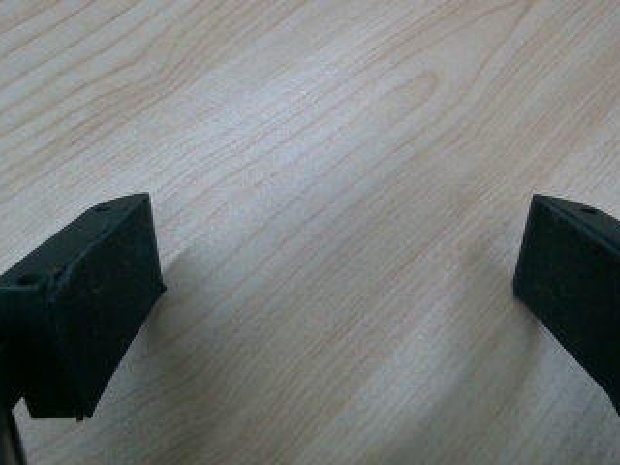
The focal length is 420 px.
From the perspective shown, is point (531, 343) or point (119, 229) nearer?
point (119, 229)

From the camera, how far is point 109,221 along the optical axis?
0.072 metres

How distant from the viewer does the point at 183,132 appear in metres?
0.117

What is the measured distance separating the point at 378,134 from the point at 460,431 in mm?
76

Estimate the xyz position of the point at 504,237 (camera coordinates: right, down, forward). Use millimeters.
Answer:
(49, 1, 106)

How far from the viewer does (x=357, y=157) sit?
115 millimetres

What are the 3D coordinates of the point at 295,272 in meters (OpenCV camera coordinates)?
(-0.004, 0.010, 0.103)

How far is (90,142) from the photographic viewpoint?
0.380ft

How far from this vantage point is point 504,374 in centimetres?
9.4

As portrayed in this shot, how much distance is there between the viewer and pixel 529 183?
0.367 feet

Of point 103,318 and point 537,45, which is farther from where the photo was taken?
point 537,45

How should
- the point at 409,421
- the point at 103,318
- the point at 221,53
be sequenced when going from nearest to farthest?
the point at 103,318 → the point at 409,421 → the point at 221,53

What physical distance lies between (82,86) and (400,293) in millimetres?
108

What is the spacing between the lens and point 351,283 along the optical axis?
10.2 centimetres

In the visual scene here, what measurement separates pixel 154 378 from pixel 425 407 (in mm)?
60

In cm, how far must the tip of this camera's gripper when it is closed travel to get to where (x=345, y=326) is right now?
2.8

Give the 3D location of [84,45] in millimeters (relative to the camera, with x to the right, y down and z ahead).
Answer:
(-69, -58, 129)

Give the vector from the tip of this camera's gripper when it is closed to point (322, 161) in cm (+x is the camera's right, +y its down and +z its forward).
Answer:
(-0.2, -1.5, 0.6)

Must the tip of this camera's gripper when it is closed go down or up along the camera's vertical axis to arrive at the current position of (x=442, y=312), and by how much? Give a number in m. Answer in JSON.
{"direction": "down", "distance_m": 0.024}

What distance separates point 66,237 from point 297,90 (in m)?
0.079

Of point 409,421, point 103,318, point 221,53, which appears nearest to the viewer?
point 103,318

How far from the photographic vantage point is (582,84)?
0.125 meters

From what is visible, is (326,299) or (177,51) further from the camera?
(177,51)

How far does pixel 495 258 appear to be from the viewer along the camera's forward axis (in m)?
0.104

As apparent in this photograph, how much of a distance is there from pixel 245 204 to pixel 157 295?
0.031m

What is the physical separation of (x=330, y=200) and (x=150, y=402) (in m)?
0.063

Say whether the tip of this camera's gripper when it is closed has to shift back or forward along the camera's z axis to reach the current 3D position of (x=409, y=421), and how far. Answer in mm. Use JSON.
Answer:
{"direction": "back", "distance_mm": 17}
